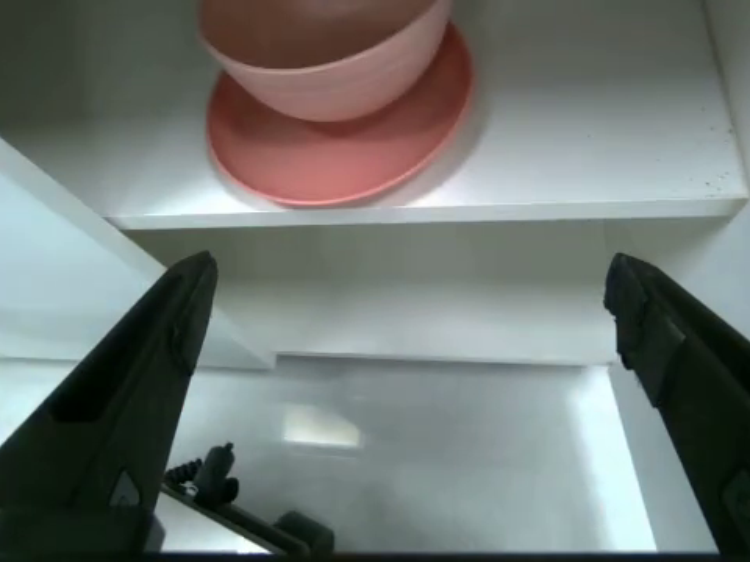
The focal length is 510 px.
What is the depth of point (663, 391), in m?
0.101
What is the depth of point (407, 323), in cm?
55.3
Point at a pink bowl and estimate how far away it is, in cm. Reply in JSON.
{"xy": [347, 36], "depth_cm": 31.7}
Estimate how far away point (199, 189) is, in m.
0.312
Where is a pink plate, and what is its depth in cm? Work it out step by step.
Position in the image: (310, 164)
Edges: (213, 153), (469, 99)
Apparent size = √((469 − 213)² + (153 − 99)²) = 262 px
Real size ≈ 15.3 cm
Distance from the camera = focal length × real size / apparent size = 510 × 15.3 / 262 = 29.8 cm
